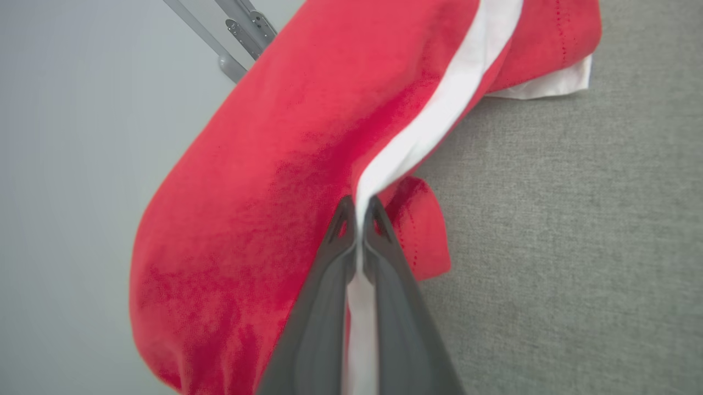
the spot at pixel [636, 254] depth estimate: 0.085 m
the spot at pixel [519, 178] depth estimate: 0.109 m
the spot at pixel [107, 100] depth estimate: 0.338 m
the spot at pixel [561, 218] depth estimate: 0.098 m
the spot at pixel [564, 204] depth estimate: 0.100 m
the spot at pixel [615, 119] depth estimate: 0.101 m
